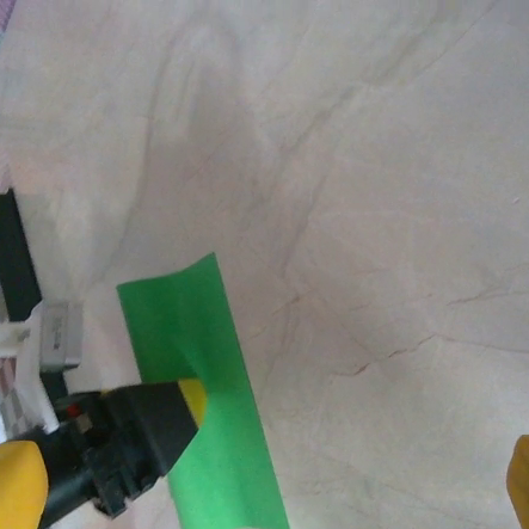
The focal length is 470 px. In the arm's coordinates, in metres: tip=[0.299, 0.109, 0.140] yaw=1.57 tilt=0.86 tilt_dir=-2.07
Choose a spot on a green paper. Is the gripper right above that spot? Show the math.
Green paper: pixel (223, 488)
Going straight down, the gripper lands at: (512, 354)
Offset right in the image ≈ -0.199 m
Offset up in the image ≈ -0.133 m
Image right, in the arm's axes = (cos(yaw), sin(yaw)) = (cos(1.57), sin(1.57)) = (0.001, 1.000)
Image up, in the arm's axes = (-sin(yaw), cos(yaw)) = (-1.000, 0.001)
Move = offset right × image right + offset up × image up = -0.199 × (0.001, 1.000) + (-0.133) × (-1.000, 0.001) = (0.133, -0.199) m
Target = tip + move = (0.299, 0.109) + (0.133, -0.199) = (0.432, -0.090) m
Length of the move = √(0.133² + (-0.199)²) = 0.239 m
Lined up (within 0.02 m)? 0.239 ≥ 0.02, so no
